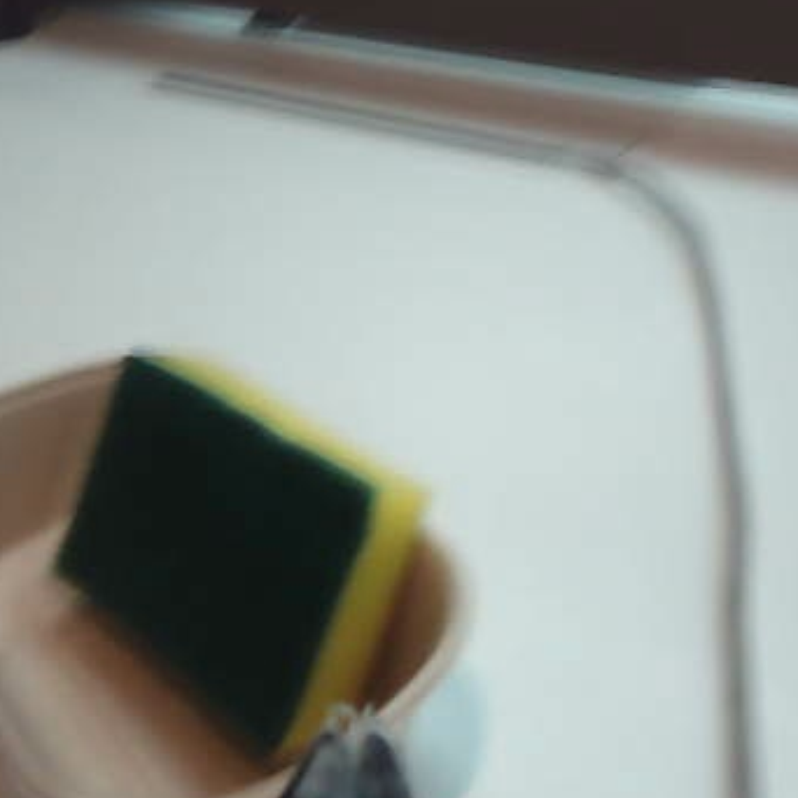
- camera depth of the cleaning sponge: 11 inches.
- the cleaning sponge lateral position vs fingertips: 2 inches left.
